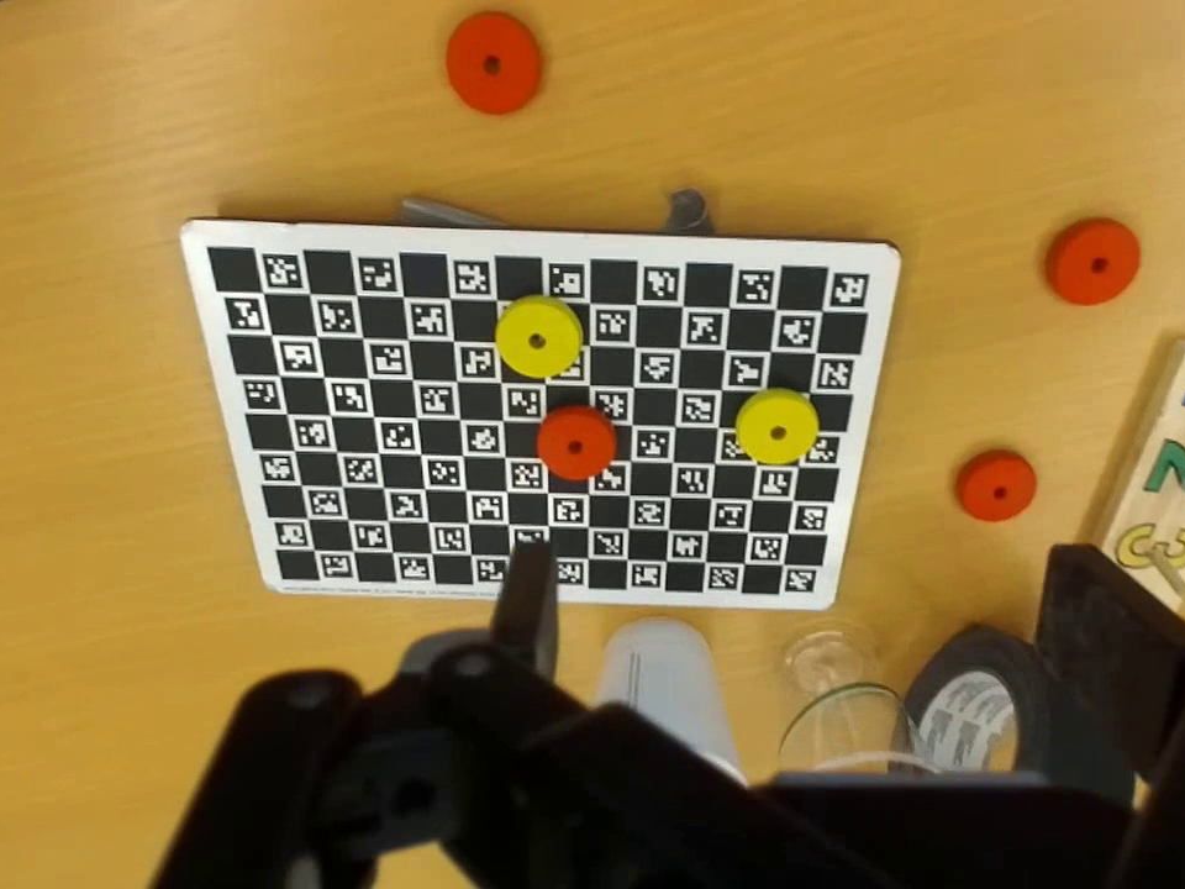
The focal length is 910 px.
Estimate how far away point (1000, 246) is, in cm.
39.4
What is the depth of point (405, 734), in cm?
11.0
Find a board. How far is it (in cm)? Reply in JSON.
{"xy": [384, 415], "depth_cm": 41.8}
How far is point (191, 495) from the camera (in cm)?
45.8
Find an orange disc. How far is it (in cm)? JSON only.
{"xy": [999, 473], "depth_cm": 43.8}
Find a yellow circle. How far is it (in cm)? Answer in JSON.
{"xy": [779, 421], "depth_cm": 40.7}
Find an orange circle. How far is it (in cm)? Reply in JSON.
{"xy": [494, 51], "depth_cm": 35.2}
